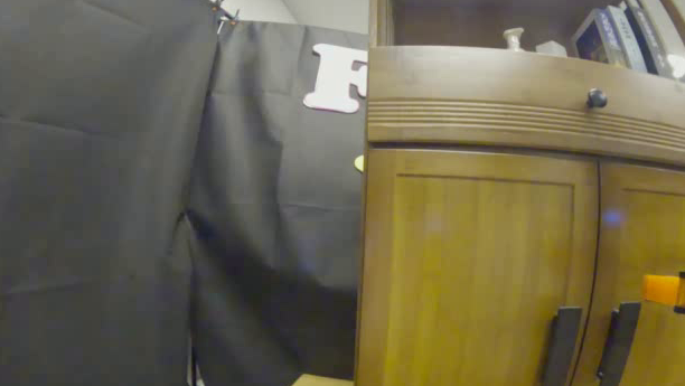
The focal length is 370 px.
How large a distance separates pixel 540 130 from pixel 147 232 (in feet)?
2.785

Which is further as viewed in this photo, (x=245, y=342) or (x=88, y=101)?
(x=245, y=342)

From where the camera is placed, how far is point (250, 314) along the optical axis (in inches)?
36.73

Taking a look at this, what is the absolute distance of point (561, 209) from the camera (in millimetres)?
377

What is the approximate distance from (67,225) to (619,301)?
96.3 centimetres

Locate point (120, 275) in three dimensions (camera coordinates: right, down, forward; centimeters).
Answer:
(-51.8, 20.1, 69.3)

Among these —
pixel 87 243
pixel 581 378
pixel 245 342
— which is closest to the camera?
pixel 581 378

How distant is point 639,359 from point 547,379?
156mm

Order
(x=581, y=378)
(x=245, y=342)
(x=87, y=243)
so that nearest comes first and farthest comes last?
(x=581, y=378), (x=87, y=243), (x=245, y=342)

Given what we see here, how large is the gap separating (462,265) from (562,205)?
6.02 inches

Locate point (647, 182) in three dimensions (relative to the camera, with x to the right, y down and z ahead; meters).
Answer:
(0.398, -0.031, 0.343)

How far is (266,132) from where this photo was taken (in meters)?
0.996

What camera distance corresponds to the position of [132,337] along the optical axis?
0.690 m

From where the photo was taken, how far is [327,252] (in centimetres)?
93.8

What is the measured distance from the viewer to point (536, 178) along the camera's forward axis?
385mm

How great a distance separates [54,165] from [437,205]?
0.720m

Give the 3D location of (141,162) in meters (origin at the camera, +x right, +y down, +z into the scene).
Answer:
(-0.493, -0.098, 0.783)

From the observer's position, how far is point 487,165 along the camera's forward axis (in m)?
0.396

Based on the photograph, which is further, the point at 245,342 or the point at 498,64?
the point at 245,342

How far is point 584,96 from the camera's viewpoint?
37.6 cm

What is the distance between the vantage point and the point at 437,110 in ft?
1.340

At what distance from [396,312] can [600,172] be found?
327mm
